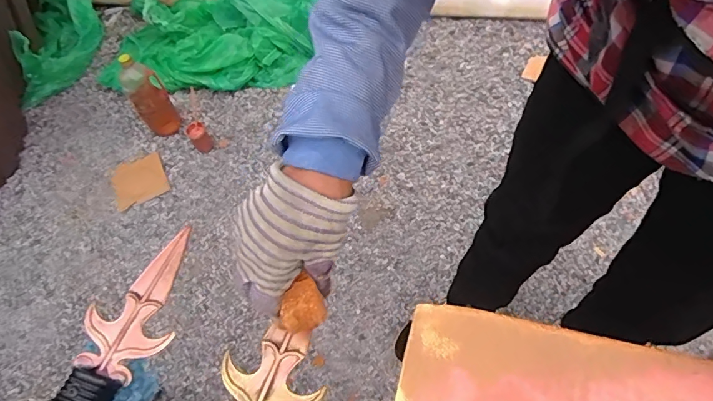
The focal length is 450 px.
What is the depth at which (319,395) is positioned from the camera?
33.3cm

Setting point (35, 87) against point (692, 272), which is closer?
point (692, 272)

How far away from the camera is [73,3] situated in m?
1.482

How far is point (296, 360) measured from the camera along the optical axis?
0.347 m

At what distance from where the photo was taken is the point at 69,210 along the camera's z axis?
1214 millimetres

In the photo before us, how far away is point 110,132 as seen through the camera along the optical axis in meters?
1.328

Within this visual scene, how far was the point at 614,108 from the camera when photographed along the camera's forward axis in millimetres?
372

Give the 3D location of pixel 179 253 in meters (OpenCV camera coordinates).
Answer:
(-0.161, 0.049, 0.406)

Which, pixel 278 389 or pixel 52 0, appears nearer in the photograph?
pixel 278 389

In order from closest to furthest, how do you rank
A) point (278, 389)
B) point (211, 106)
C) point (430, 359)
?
1. point (430, 359)
2. point (278, 389)
3. point (211, 106)

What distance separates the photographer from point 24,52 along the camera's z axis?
1.378 m

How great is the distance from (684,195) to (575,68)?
0.689ft

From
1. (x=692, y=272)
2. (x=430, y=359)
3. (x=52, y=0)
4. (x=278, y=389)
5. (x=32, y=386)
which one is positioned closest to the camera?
(x=430, y=359)

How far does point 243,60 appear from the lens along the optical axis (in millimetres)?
1347

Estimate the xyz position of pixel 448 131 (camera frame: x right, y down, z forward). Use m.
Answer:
(0.259, -0.194, 1.254)

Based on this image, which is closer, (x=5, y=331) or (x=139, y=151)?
(x=5, y=331)

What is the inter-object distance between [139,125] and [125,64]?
0.833ft

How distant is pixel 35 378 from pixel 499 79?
1423mm

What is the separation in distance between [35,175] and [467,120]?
1.241 meters

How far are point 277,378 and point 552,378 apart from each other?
0.199 metres

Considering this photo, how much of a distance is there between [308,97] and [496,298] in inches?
25.56

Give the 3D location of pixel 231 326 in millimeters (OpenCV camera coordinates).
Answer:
(-286, 287, 1016)

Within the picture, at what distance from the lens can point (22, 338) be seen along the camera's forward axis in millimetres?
1031
